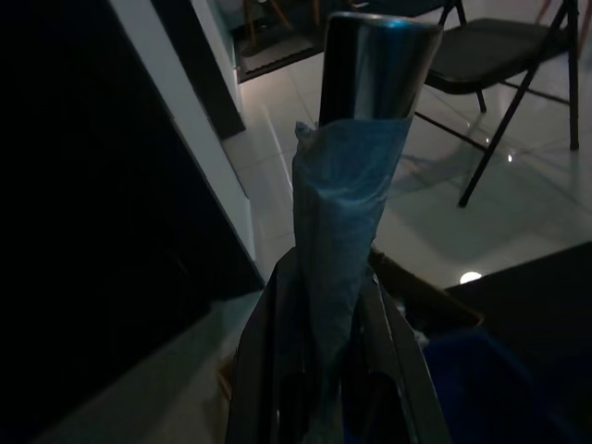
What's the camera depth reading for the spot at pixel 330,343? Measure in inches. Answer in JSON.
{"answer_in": 2.8}
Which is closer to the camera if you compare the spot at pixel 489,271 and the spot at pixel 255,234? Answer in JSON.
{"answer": "spot at pixel 489,271"}
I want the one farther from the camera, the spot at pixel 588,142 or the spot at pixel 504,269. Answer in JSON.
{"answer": "spot at pixel 588,142"}
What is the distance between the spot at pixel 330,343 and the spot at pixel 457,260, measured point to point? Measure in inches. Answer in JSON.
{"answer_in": 40.7}
